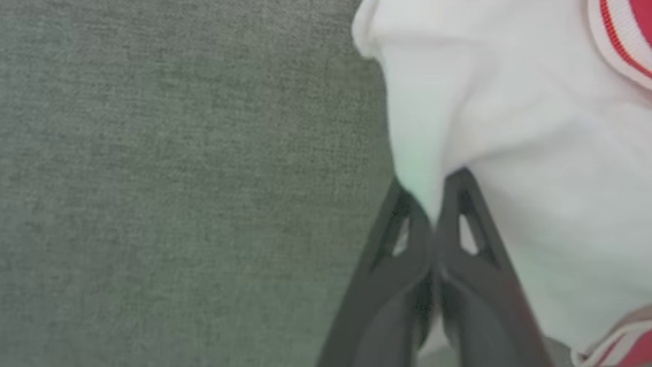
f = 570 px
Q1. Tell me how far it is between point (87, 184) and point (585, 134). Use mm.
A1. approx. 122 millimetres

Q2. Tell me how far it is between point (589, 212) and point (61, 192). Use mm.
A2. approx. 128 millimetres

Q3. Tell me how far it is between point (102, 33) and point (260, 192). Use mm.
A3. approx. 55 millimetres

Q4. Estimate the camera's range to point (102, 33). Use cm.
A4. approx. 14.9 centimetres

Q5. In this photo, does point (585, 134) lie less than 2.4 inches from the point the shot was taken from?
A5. nope

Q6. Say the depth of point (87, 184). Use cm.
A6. approx. 15.4 centimetres

